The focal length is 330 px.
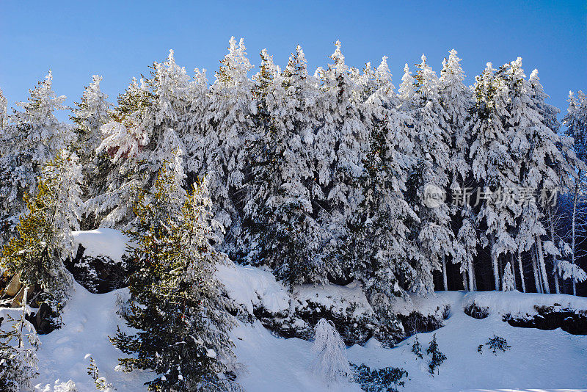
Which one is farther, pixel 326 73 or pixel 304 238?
pixel 326 73

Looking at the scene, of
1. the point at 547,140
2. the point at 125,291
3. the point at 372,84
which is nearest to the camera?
the point at 125,291

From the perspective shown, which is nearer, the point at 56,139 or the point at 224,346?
the point at 224,346

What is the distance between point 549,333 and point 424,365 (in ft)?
24.2

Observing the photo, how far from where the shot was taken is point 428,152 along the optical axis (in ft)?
74.1

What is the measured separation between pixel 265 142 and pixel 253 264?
7.16 meters

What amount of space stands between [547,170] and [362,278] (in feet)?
46.9

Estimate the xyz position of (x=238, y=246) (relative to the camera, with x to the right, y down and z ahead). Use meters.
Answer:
(-3.28, 3.02, 19.97)

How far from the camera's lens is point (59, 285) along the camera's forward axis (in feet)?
37.0

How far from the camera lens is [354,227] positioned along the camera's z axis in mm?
19078

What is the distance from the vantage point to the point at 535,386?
14.0m

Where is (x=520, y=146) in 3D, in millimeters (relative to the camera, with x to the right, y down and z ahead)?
(14892, -3248, 21812)

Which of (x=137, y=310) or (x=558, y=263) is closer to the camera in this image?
(x=137, y=310)

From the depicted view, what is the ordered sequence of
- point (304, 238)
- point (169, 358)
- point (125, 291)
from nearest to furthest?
1. point (169, 358)
2. point (125, 291)
3. point (304, 238)

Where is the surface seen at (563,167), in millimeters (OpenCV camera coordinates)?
(17582, -1890, 21688)

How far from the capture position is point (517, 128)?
22.6 m

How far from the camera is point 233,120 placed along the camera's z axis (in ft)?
74.4

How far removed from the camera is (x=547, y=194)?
72.7 ft

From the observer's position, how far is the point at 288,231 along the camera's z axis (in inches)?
696

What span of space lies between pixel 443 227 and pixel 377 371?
9.75 metres

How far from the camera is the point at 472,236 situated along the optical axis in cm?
2203

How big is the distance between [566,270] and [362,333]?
1351 cm

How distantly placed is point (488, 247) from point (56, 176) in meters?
26.4
